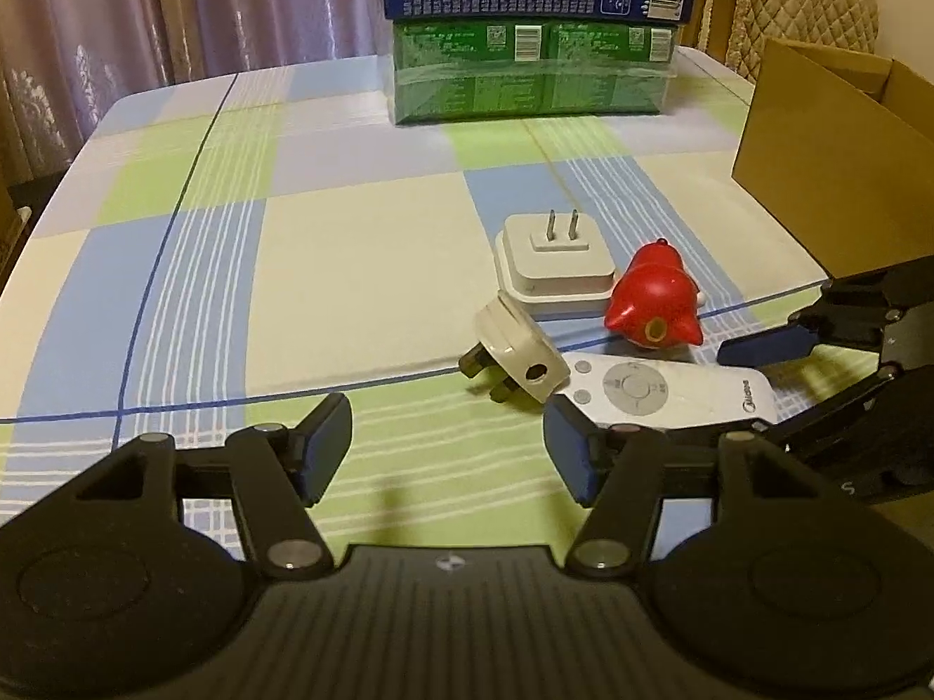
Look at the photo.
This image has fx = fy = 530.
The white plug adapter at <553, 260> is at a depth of 27.4 cm.
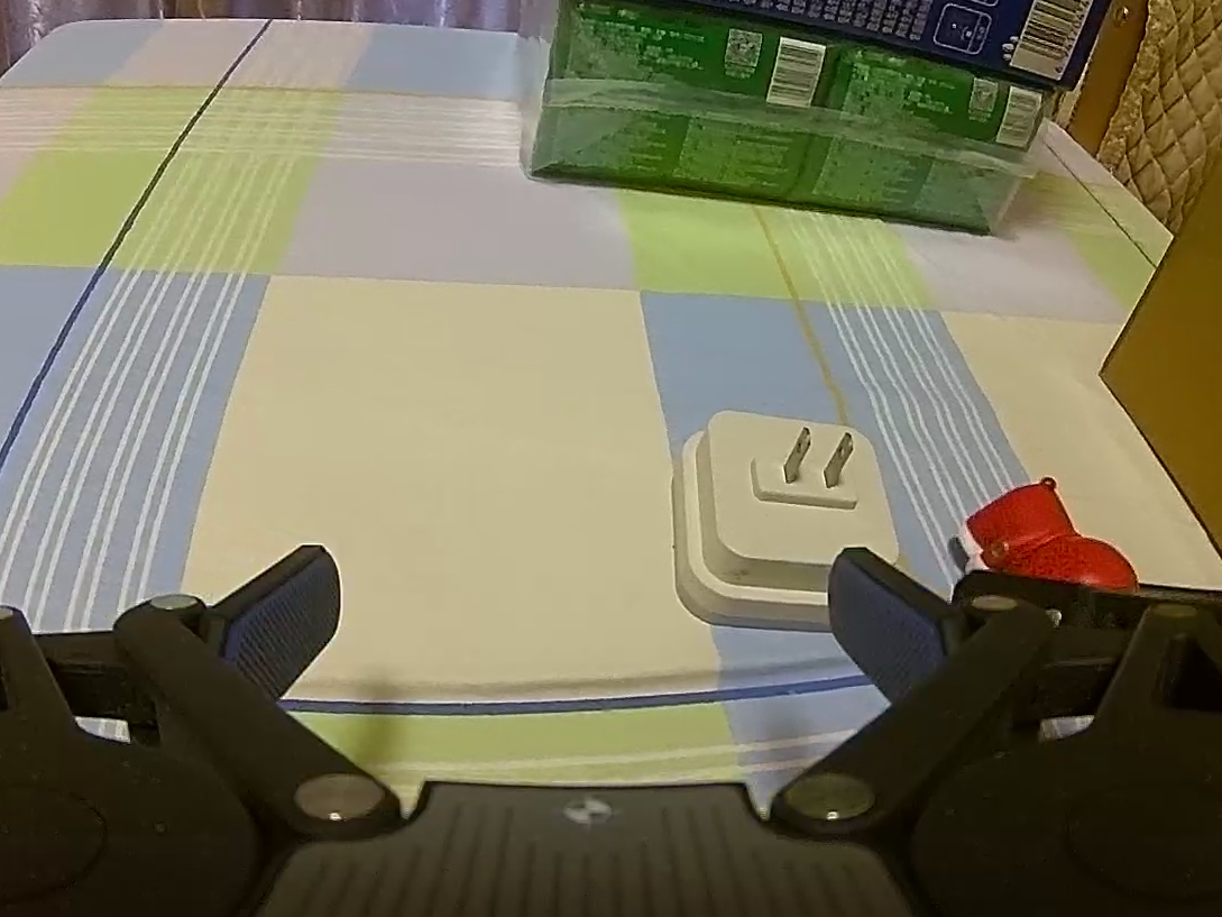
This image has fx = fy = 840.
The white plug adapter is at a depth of 22.6 cm.
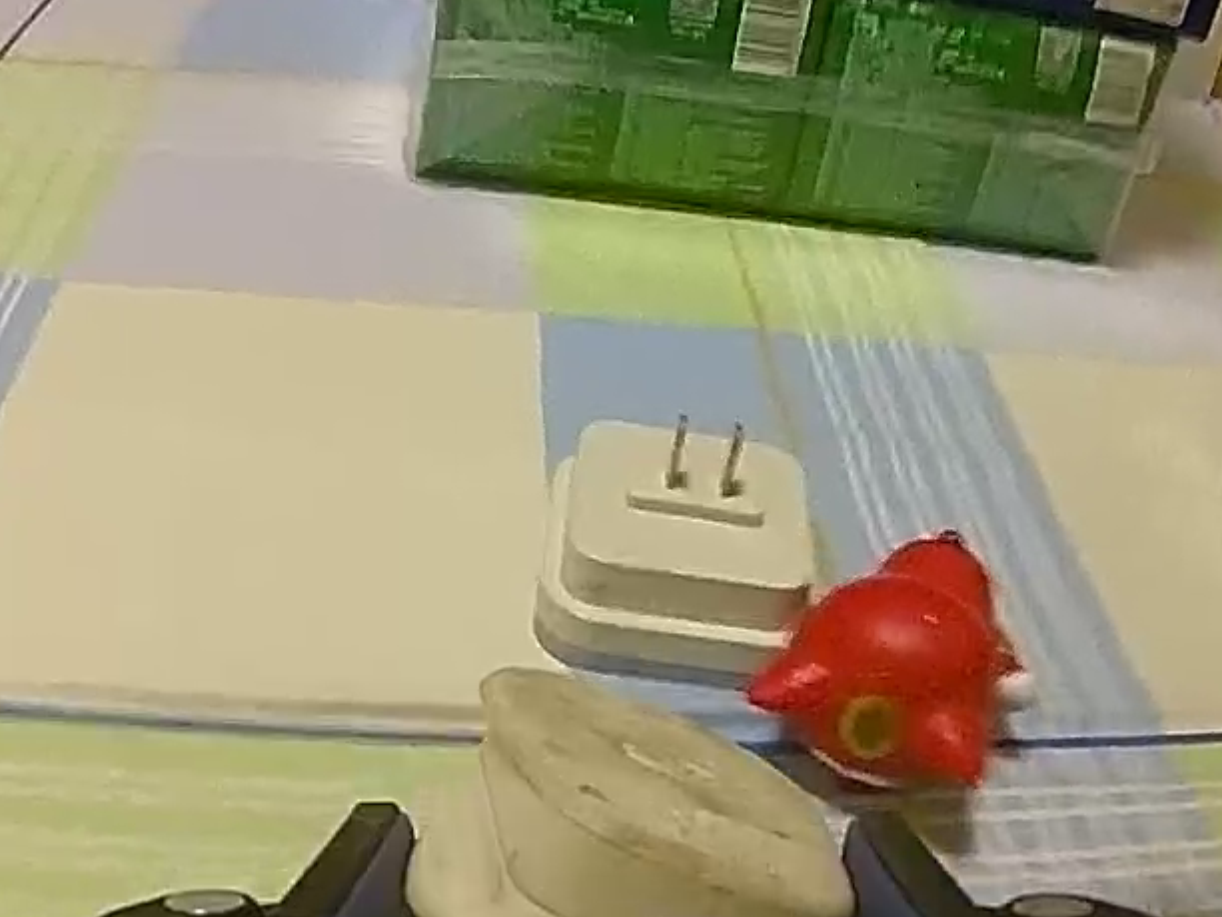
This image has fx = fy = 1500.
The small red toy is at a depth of 29.7 cm.
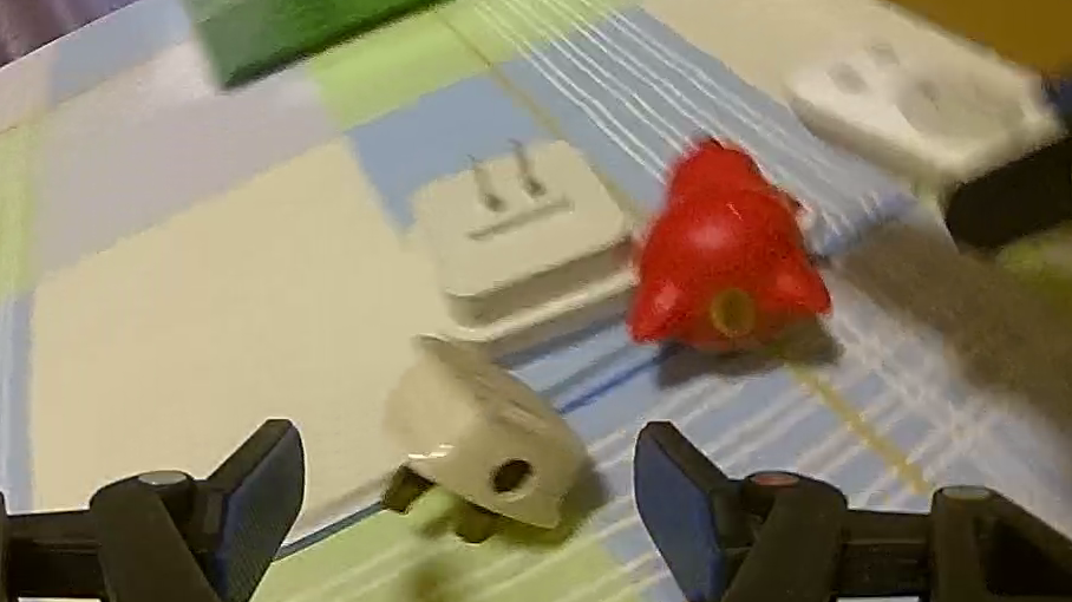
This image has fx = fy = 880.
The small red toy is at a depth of 21.0 cm.
